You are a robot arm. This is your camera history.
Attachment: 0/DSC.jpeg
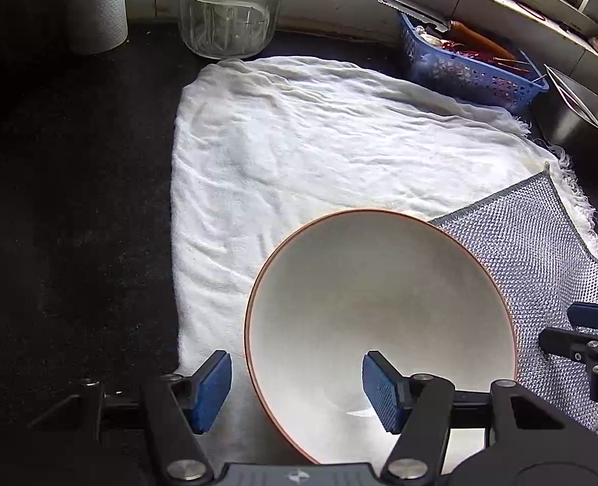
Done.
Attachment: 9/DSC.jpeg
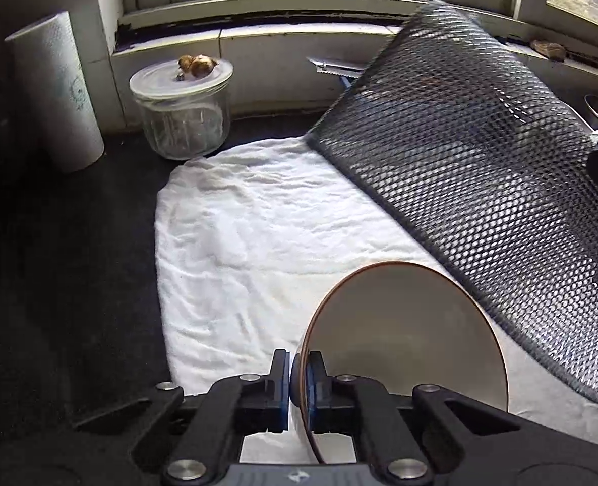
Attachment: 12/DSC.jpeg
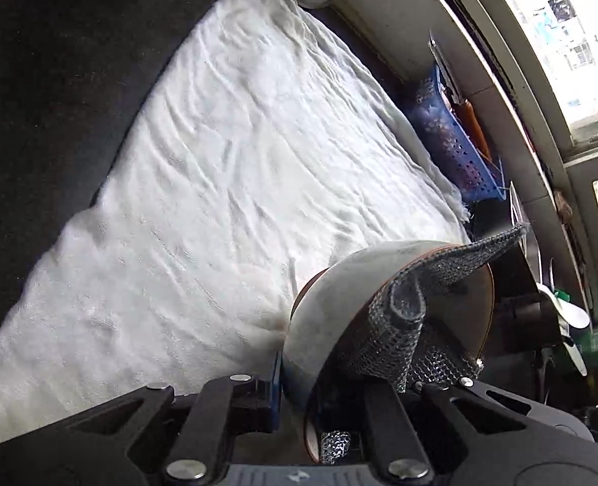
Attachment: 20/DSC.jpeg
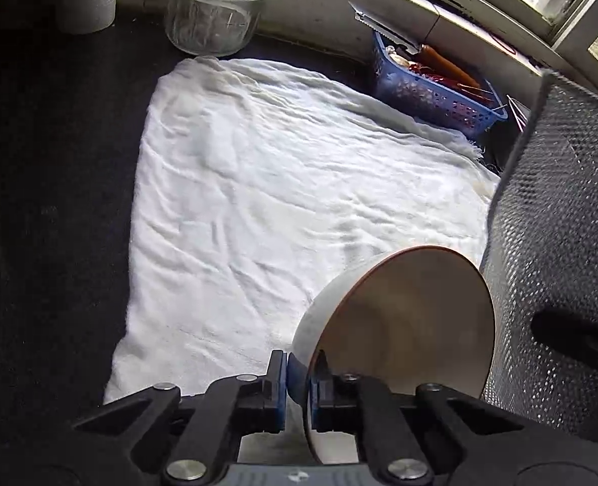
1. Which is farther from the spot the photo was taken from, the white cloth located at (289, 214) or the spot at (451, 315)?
The white cloth located at (289, 214) is farther.
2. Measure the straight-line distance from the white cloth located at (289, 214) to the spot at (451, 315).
It's about 13.3 centimetres.
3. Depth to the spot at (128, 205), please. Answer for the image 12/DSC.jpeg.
Around 14.7 centimetres.
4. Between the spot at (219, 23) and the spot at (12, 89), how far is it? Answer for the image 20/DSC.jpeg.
Around 19.7 centimetres, point to point.
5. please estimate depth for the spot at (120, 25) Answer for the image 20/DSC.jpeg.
It's about 32.5 centimetres away.
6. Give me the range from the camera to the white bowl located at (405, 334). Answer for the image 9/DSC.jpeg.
It's about 16.6 centimetres away.
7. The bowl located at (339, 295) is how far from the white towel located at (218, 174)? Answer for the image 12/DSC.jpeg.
I get 10.6 centimetres.
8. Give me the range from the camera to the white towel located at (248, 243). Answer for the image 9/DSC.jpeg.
The white towel located at (248, 243) sits about 28.8 centimetres away.
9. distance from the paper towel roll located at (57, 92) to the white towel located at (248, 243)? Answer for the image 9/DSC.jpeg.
I'd say 26.2 centimetres.
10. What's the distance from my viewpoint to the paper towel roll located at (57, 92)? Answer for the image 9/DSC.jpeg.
Estimated at 30.4 centimetres.
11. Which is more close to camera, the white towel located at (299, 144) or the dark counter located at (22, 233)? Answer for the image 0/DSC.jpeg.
The dark counter sits closer.
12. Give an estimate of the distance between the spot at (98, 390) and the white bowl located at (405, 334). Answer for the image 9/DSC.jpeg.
The distance is about 19.0 centimetres.
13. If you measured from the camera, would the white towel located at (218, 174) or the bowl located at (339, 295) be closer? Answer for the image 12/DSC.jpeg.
The bowl is closer to the camera.
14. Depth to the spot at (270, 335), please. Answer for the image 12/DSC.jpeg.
Estimated at 18.1 centimetres.
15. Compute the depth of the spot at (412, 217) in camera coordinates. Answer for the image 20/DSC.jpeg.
29.6 centimetres or so.
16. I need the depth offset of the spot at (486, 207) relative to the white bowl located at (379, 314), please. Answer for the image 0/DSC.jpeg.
by 9.3 centimetres
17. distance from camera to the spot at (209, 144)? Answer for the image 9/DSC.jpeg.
The depth is 36.8 centimetres.
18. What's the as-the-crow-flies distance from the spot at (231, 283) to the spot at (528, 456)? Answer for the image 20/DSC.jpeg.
It comes to 18.5 centimetres.
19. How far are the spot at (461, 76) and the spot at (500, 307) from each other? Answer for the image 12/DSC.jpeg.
approx 30.7 centimetres
